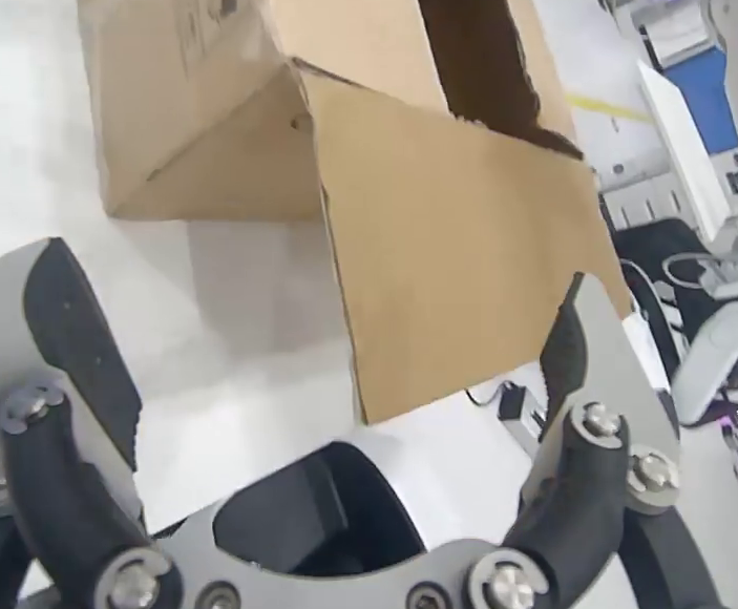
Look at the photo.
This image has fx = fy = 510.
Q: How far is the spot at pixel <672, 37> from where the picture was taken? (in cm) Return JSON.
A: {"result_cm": 616.0}
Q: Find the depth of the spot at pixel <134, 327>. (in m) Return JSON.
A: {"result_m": 0.273}
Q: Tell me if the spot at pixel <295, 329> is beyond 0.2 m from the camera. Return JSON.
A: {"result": true}
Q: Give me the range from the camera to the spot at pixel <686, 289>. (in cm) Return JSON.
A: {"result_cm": 215.6}
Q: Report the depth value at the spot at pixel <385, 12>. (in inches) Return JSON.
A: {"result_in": 8.7}
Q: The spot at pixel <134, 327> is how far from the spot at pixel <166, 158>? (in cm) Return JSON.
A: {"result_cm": 10.5}
